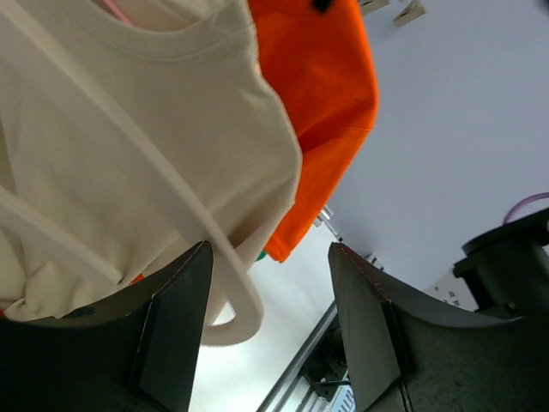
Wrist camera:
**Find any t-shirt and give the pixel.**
(214, 120)

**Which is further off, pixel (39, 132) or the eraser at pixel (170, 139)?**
I can't spot any eraser.

